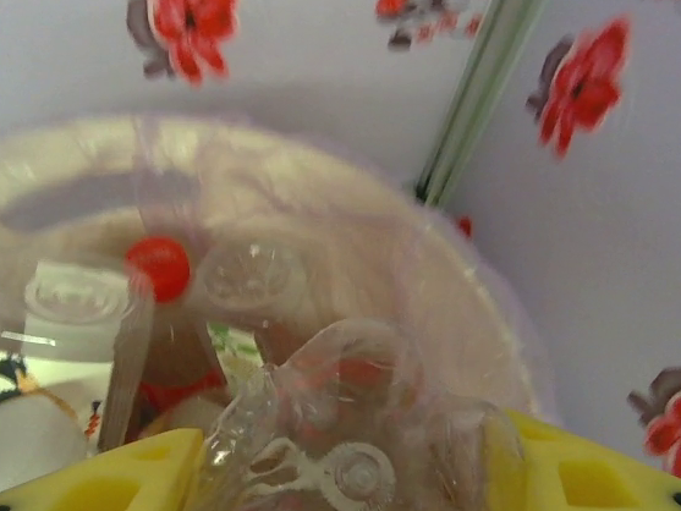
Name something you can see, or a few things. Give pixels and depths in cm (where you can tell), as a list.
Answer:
- tall round white bin (43,163): 18.8 cm
- clear plastic bottle (336,383)

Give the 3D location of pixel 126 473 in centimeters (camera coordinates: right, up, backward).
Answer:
(-3.0, -3.1, -6.5)

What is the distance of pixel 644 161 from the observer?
35.0cm

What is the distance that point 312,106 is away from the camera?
19.07 inches

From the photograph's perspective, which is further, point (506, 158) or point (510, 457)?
point (506, 158)

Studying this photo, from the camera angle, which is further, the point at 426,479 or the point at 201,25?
the point at 201,25

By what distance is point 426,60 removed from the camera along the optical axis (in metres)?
0.475

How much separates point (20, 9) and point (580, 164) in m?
0.455

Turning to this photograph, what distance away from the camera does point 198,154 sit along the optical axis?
0.207m

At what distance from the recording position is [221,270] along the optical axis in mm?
227

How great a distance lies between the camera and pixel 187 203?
0.724 feet

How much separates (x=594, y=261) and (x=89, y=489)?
0.427 metres

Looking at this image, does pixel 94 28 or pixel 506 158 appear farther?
pixel 506 158

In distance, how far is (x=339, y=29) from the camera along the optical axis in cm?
42.2

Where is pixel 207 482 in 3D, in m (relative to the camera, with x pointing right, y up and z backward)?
(-0.020, -0.034, -0.069)

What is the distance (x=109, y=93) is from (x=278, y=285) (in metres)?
0.299

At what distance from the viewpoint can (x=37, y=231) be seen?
203 millimetres

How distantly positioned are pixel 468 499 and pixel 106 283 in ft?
0.538
